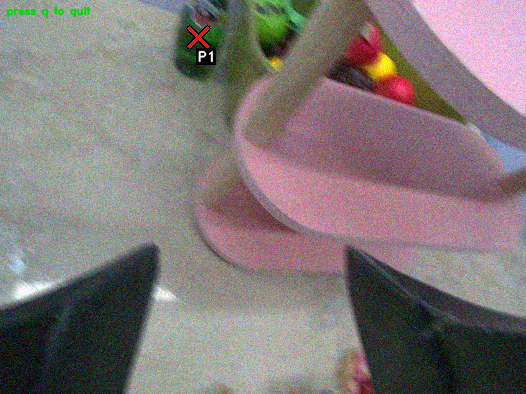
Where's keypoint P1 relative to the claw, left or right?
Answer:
Left
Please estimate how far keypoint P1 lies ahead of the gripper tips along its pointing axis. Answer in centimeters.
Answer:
39.3 centimeters
